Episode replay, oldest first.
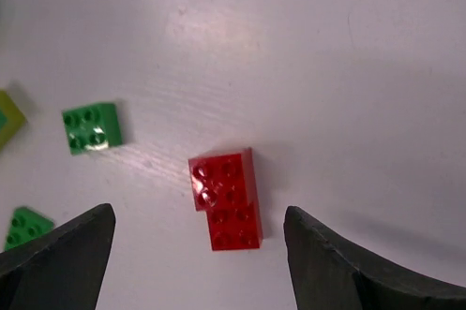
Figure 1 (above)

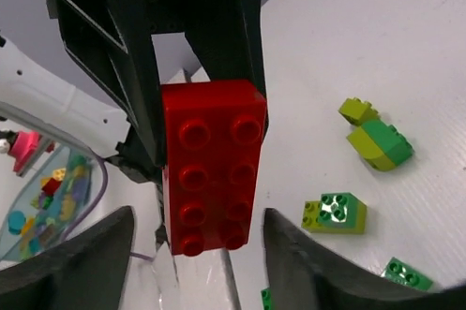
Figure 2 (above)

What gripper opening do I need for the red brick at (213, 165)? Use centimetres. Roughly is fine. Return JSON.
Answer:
{"value_cm": 3}
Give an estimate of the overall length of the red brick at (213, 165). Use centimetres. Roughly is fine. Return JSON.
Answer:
{"value_cm": 6}
